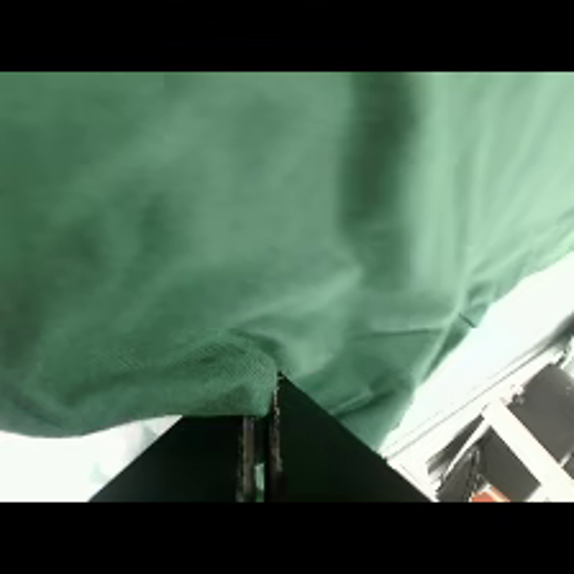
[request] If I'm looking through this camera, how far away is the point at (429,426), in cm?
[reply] 47.2 centimeters.
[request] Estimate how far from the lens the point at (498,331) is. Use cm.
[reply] 44.0 centimeters.
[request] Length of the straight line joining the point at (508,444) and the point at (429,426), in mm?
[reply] 118 millimeters.
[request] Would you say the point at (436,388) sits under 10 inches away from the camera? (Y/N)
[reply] N.
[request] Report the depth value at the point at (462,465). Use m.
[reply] 0.612 meters.
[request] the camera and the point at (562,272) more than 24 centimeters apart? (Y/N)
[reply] Y.
